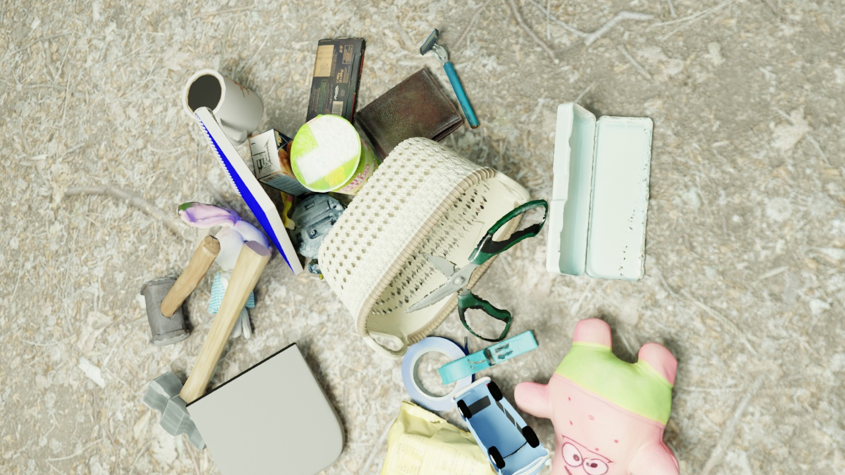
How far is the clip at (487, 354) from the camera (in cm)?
70.3
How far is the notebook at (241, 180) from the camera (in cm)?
79.1
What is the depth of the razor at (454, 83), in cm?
80.8
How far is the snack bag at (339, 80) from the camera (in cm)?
86.9
